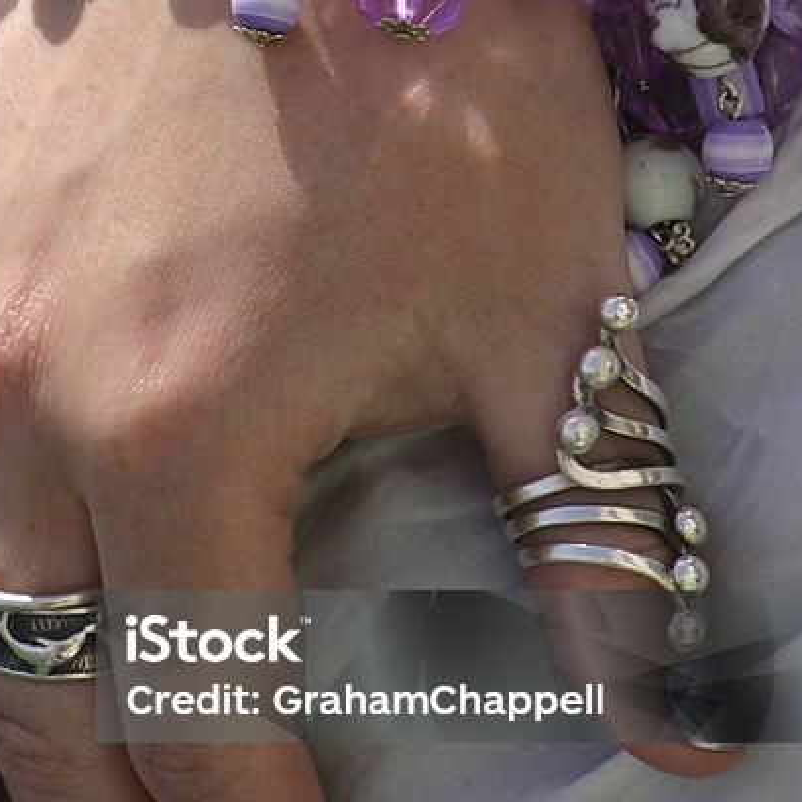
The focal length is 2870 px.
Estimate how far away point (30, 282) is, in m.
0.326
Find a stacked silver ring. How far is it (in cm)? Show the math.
Position in the image: (618, 486)
Opposite edges: (600, 309), (677, 651)
Size in pixels = √((677 − 600)² + (651 − 309)²) = 351 px
True size ≈ 3.9 cm
Depth = focal length × true size ÷ size in pixels = 2870 × 3.9 ÷ 351 = 31.9 cm
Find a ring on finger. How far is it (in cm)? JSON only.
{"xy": [26, 628], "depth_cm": 32.9}
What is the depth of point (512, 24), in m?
0.328
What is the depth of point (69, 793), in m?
0.331
